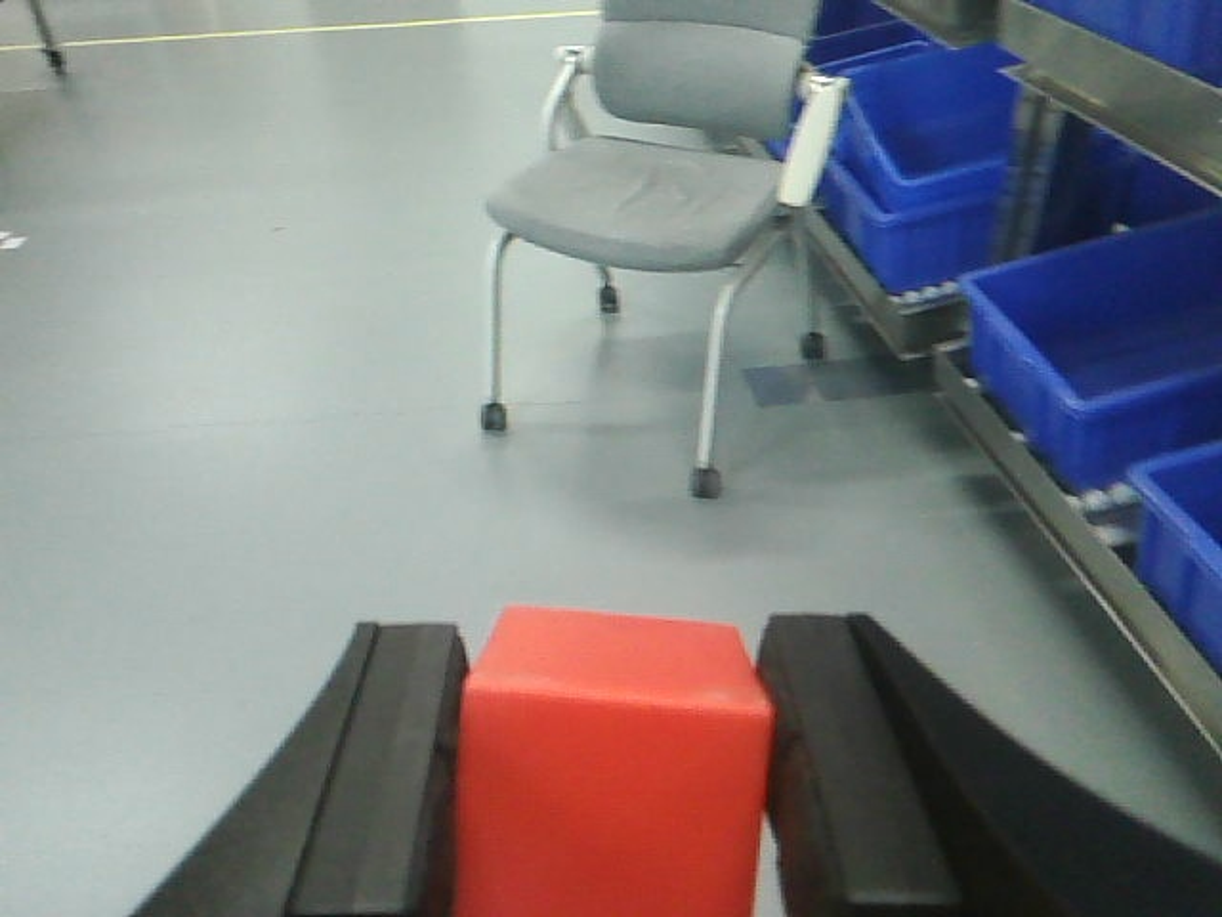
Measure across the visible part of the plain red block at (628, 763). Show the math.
Physical span ≈ 3.3 cm
Edge pixels: (459, 761), (766, 766)
Apparent span = sqrt((766 - 459)^2 + (766 - 761)^2) = 307 px
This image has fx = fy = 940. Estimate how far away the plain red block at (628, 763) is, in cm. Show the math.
Depth = focal length * physical span / apparent span = 940 * 3.3 / 307 = 10.1 cm
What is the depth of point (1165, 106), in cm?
94.2
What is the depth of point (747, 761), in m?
0.10
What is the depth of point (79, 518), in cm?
160.2
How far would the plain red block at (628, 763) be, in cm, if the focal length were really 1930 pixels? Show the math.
Depth = focal length * physical span / apparent span = 1930 * 3.3 / 307 = 20.7 cm
